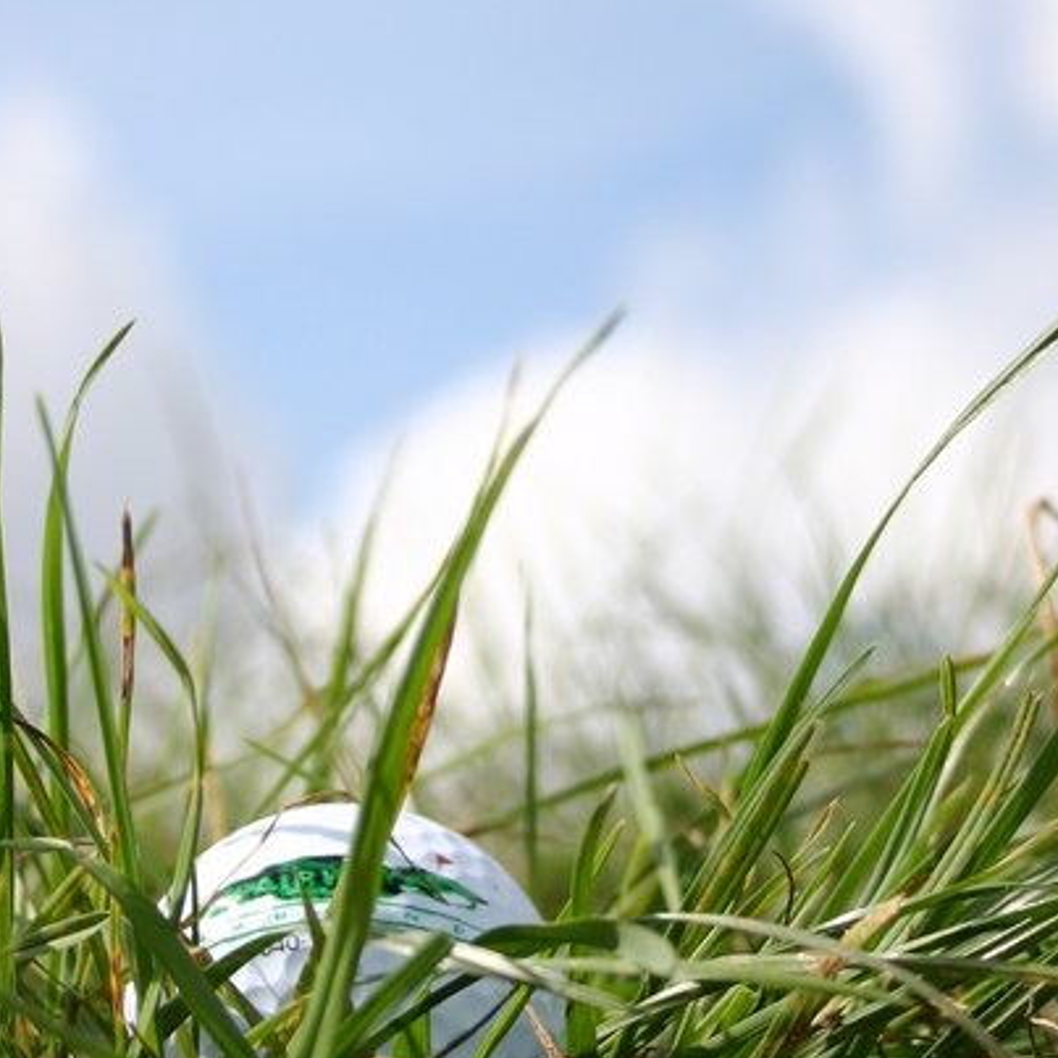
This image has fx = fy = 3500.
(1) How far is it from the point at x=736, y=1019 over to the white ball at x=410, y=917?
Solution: 0.041 m
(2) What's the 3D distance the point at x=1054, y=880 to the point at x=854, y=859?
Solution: 0.028 m
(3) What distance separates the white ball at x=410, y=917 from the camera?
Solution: 0.377 m
